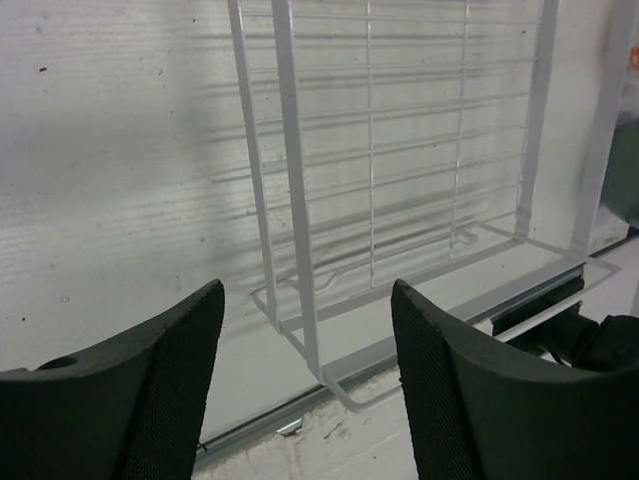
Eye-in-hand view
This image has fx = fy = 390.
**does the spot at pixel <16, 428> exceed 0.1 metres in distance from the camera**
no

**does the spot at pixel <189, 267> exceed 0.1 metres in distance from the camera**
yes

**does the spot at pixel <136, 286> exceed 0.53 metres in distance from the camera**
no

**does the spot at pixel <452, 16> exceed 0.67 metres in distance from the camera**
no

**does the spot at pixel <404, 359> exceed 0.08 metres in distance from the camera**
yes

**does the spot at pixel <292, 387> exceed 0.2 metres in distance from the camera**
yes

